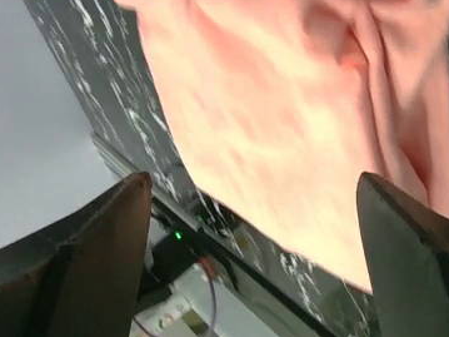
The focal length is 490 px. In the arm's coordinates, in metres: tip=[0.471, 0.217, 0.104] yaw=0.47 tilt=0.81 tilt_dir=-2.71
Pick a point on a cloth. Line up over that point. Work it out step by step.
Cloth: pixel (297, 19)
Spot straight below the gripper: (398, 66)
Error right in the image ≈ -0.034 m
Error up in the image ≈ 0.015 m
Image right, in the arm's axes = (cos(yaw), sin(yaw)) = (cos(0.47), sin(0.47)) = (0.892, 0.453)
Image up, in the arm's axes = (-sin(yaw), cos(yaw)) = (-0.453, 0.892)
Move = error right × image right + error up × image up = -0.034 × (0.892, 0.453) + 0.015 × (-0.453, 0.892) = (-0.037, -0.002) m
Target = tip + move = (0.471, 0.217) + (-0.037, -0.002) = (0.434, 0.215) m
Length of the move = √((-0.037)² + (-0.002)²) = 0.037 m
Lined up before the move (within 0.02 m)? 0.037 ≥ 0.02, so no
